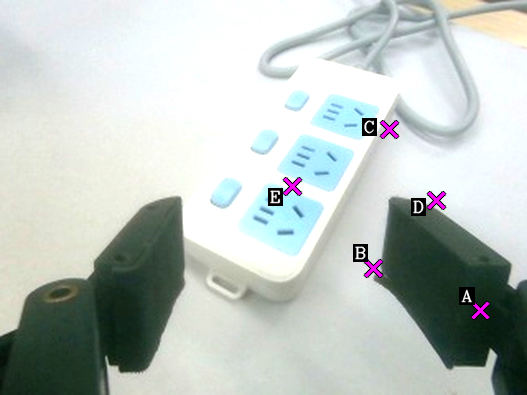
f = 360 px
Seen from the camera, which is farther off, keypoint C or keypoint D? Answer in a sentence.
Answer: Of the pair keypoint C and keypoint D, the one farther out is keypoint C.
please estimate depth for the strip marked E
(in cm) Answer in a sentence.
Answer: The strip marked E is at a depth of 19.3 cm.
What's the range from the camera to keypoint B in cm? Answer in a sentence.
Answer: The range from the camera to keypoint B is 19.6 cm.
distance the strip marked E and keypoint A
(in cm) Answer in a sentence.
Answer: The real-world distance between the strip marked E and keypoint A is approximately 12.8 cm.
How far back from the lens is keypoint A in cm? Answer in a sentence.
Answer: Relative to the camera, keypoint A sits at a depth of 7.1 cm.
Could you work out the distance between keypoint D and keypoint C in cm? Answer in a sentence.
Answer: As the crow flies, keypoint D to keypoint C is 6.3 cm.
